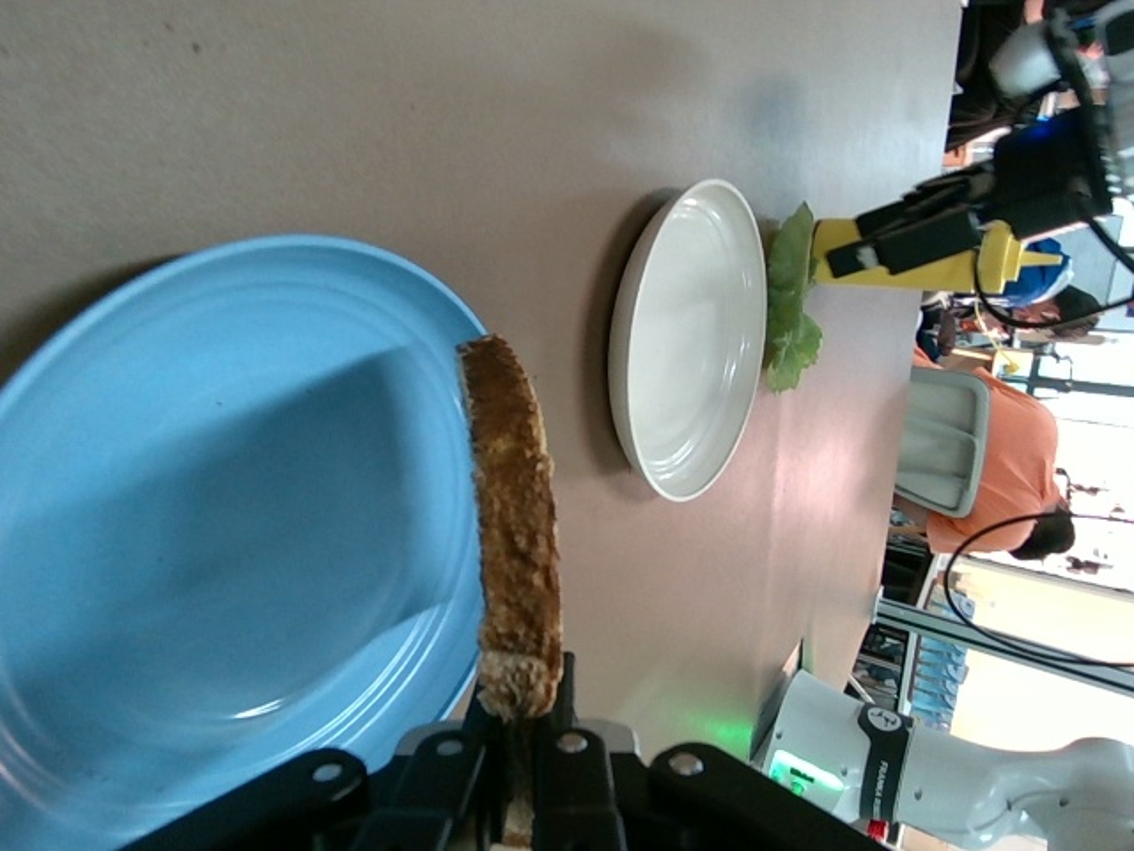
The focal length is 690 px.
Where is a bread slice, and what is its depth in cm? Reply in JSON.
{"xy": [521, 628], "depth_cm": 12.3}
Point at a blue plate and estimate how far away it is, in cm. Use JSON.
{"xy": [241, 554], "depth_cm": 21.5}
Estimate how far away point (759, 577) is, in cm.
71.0
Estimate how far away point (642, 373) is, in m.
0.412
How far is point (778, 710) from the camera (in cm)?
88.8
